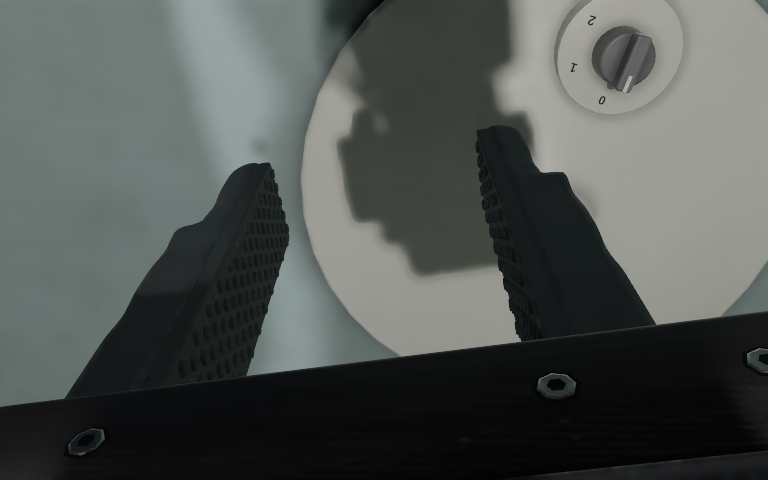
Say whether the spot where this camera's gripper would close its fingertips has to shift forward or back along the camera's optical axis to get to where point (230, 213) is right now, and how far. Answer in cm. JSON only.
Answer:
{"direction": "back", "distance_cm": 3.3}

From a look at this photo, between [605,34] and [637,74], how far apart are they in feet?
0.102

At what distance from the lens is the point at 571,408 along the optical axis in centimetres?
6.5

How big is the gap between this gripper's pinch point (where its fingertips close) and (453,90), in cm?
22.9

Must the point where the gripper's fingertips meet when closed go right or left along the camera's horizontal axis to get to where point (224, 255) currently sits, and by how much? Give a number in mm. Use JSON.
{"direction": "left", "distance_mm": 31}

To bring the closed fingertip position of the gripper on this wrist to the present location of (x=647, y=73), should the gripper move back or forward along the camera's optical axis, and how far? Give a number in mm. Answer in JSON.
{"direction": "forward", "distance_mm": 180}

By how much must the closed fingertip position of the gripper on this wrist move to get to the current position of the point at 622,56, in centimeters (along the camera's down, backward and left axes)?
(-8.4, -17.6, -13.0)

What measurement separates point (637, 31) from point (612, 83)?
0.029 meters

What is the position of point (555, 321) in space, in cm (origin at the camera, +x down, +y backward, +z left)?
(1.2, -9.6, -2.5)

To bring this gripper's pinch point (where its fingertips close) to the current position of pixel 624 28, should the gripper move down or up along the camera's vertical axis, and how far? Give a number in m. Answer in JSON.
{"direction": "up", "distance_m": 0.100}

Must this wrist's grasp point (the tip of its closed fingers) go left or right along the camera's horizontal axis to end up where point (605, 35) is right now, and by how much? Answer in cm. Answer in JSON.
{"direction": "right", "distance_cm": 12.3}

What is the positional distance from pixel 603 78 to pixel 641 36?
31 millimetres

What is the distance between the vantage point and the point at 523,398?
0.221ft

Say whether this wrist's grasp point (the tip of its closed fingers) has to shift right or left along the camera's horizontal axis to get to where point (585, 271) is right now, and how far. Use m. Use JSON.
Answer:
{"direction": "right", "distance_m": 0.033}

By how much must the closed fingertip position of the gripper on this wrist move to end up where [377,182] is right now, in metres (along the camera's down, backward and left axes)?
(-0.022, -0.244, 0.003)

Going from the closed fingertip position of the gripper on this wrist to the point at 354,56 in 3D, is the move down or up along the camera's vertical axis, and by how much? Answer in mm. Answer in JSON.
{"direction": "up", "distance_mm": 95}

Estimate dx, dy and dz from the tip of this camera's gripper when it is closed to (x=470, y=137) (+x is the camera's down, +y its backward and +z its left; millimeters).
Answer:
(-47, -221, -54)

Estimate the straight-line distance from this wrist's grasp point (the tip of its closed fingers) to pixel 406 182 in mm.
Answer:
241

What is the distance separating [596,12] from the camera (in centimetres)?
36.6

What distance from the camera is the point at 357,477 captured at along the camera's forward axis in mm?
62
